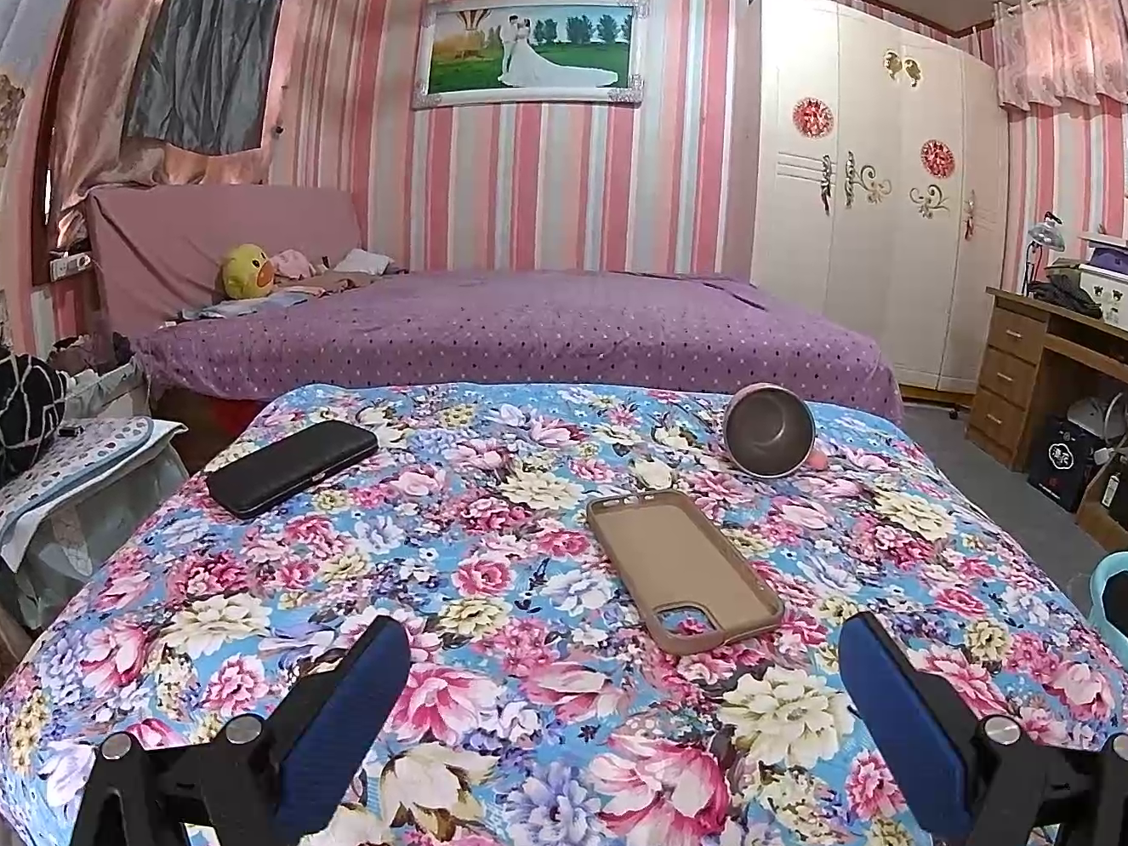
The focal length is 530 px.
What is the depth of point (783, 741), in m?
0.196
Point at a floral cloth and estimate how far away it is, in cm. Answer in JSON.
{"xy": [535, 783], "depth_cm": 17.7}
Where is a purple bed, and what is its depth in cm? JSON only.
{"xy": [519, 331], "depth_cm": 109.1}
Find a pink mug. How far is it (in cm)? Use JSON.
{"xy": [770, 440], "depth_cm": 45.7}
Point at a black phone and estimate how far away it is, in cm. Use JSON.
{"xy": [293, 467], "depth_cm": 37.0}
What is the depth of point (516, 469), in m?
0.426
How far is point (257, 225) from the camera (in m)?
1.663
